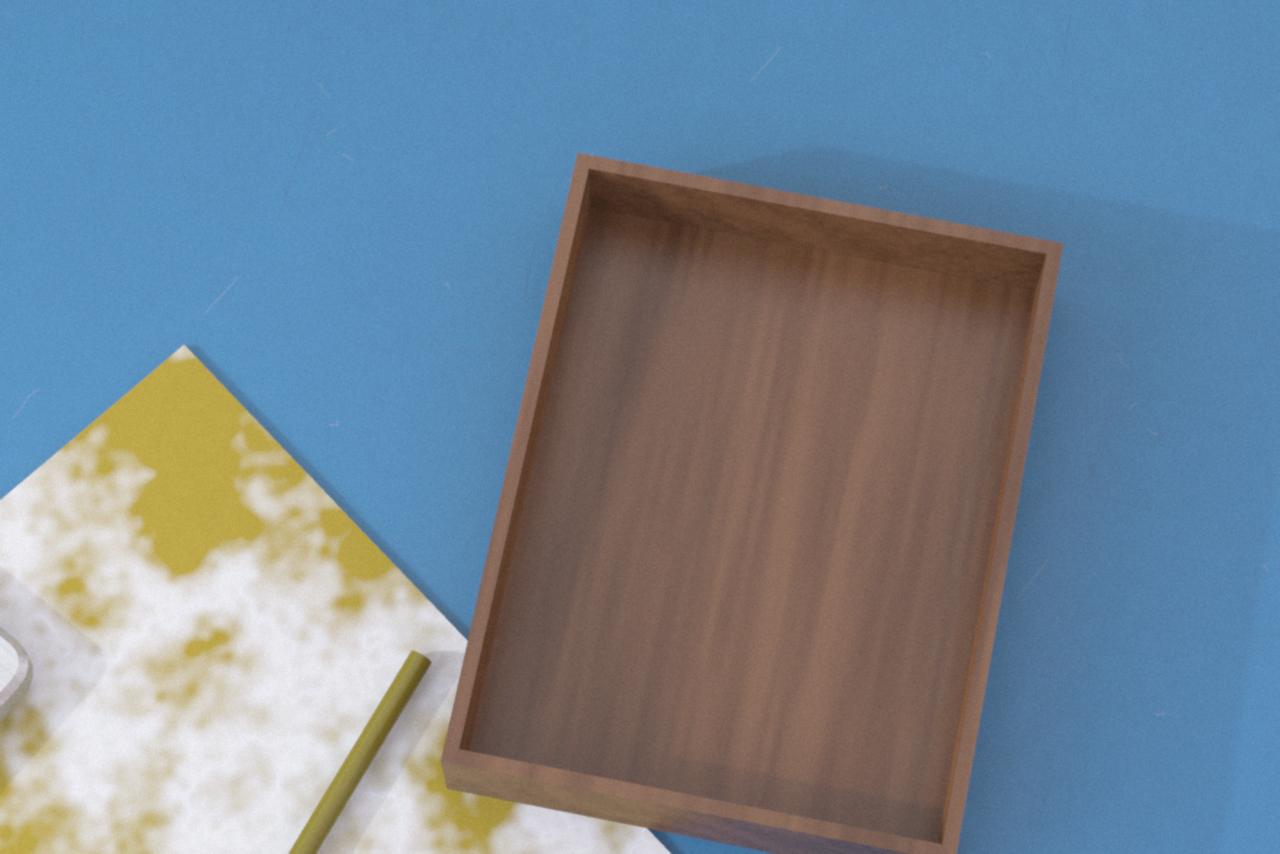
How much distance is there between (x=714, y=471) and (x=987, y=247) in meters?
0.09

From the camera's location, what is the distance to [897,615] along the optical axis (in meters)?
0.89

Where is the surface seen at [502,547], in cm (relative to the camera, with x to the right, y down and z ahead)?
(-3.4, 2.9, 87.1)

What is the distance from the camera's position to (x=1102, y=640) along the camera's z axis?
0.90 metres

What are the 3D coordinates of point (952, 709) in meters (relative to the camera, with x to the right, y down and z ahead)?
(0.077, 0.070, 0.884)

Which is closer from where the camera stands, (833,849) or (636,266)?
(833,849)

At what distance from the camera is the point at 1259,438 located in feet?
2.99

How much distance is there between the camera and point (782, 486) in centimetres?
90.3

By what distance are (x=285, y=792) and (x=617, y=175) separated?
176mm

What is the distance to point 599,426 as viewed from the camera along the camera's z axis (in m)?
0.91

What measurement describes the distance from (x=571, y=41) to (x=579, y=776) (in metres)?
0.21

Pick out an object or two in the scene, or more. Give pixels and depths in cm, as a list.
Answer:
- tray [755, 517]: 90.0 cm

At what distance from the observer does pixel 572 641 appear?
890mm

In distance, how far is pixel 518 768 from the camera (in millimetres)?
853

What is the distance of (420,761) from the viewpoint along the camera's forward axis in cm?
88.3
